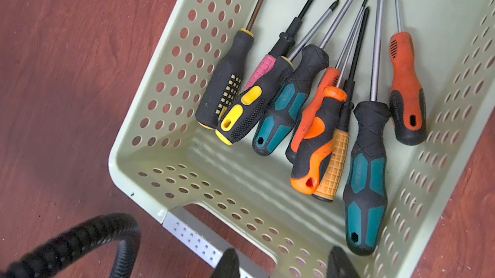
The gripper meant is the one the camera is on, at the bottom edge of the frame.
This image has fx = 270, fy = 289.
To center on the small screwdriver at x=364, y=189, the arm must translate right.
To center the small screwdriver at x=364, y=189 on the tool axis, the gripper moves 2.2 inches to the right and 2.0 inches down.
